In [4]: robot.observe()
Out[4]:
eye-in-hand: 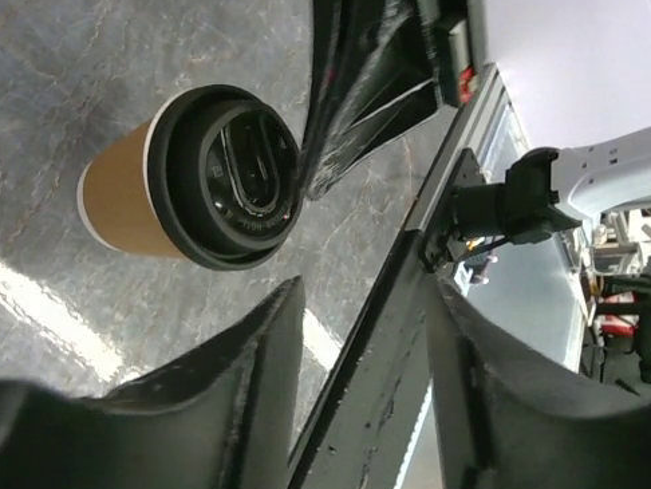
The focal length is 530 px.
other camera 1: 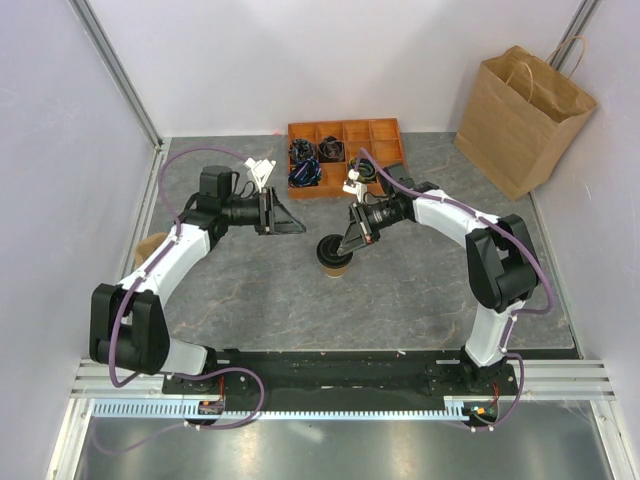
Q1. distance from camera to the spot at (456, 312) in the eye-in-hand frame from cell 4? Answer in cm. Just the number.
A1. 11.0

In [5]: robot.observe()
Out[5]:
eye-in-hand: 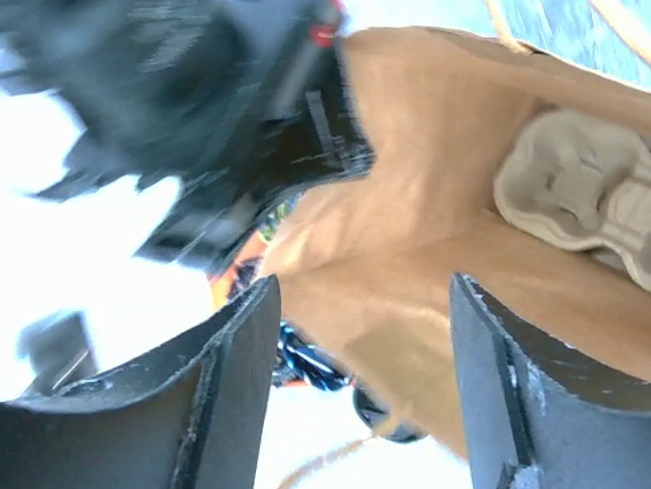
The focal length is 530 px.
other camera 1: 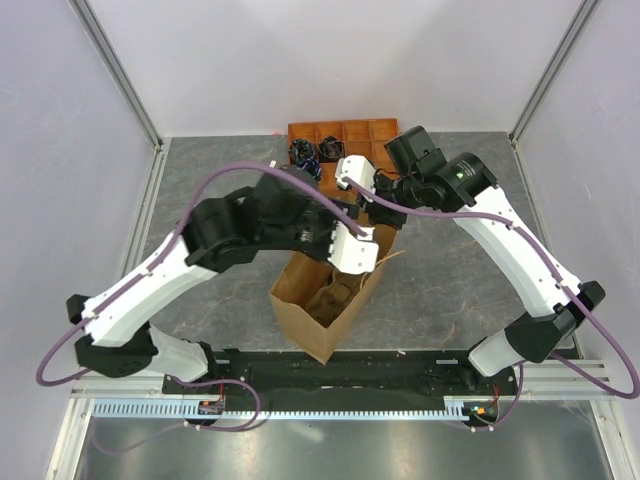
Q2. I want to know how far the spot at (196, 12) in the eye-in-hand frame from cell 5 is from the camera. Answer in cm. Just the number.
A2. 14.0

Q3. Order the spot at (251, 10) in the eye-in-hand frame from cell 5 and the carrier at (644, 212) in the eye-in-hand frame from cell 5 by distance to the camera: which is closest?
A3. spot at (251, 10) in the eye-in-hand frame from cell 5

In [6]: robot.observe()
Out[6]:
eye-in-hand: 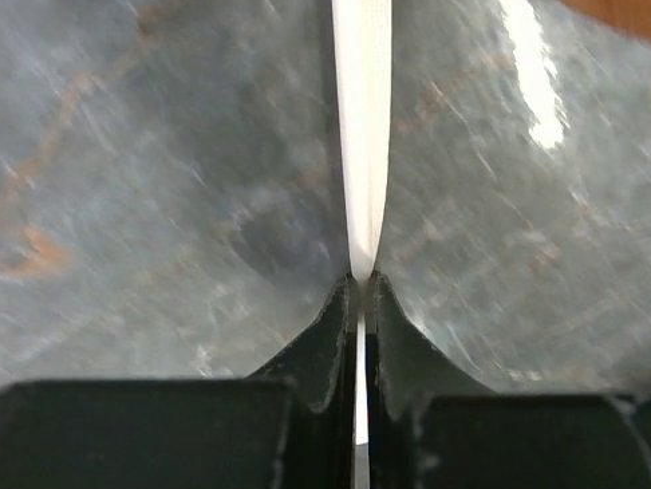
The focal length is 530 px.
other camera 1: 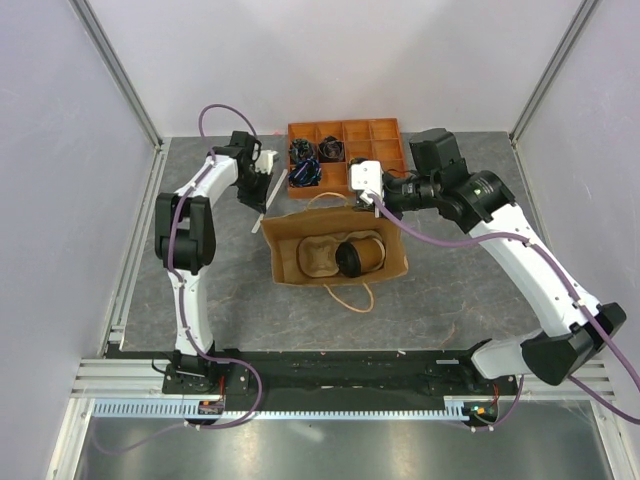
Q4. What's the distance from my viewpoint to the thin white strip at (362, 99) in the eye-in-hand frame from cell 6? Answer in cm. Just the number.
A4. 12.0

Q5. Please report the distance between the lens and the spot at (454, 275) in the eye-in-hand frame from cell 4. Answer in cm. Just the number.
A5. 62.1

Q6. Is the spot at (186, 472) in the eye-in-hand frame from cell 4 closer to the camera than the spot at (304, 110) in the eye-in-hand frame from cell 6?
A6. yes

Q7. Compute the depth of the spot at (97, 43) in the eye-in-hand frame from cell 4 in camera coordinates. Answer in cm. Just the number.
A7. 31.1

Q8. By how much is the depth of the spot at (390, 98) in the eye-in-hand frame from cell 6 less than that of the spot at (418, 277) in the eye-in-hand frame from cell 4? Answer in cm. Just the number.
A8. 44.0

